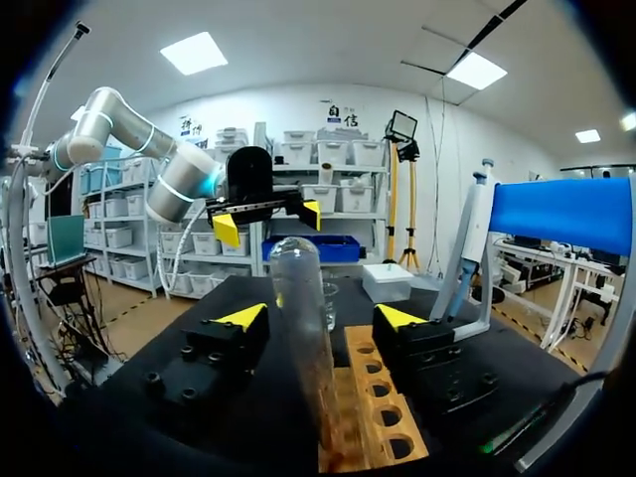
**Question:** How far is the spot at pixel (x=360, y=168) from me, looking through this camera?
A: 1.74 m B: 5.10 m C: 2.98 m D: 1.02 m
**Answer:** A

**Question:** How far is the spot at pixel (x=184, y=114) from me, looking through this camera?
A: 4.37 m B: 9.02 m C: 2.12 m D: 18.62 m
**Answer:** C

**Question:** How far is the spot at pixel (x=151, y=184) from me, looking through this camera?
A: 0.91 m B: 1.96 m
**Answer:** B

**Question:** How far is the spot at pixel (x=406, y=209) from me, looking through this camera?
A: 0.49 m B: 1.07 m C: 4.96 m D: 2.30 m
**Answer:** D

